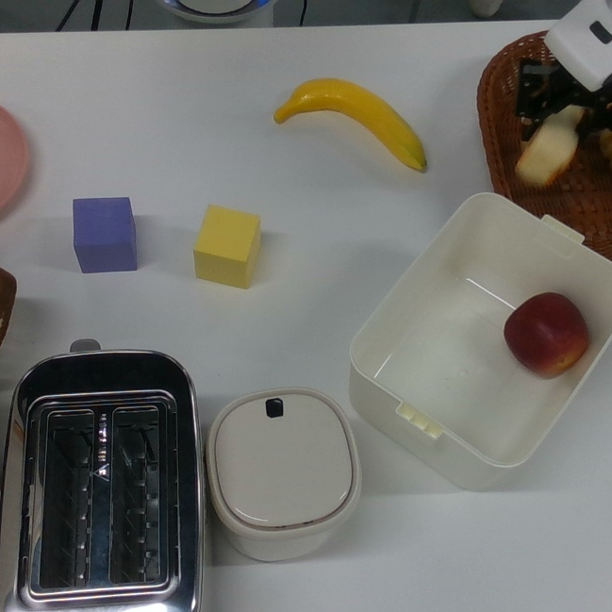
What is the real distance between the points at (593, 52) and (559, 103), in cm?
13.8
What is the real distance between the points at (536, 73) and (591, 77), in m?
0.12
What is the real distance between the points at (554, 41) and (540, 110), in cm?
15.1
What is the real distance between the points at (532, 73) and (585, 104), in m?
0.07
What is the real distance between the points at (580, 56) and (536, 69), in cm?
11.9
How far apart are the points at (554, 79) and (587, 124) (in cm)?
9.2
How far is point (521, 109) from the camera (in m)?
0.85
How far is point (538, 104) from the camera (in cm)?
86.0
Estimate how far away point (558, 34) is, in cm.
69.8
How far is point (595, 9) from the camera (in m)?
0.69
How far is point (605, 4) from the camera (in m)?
0.69
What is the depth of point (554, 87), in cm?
81.4
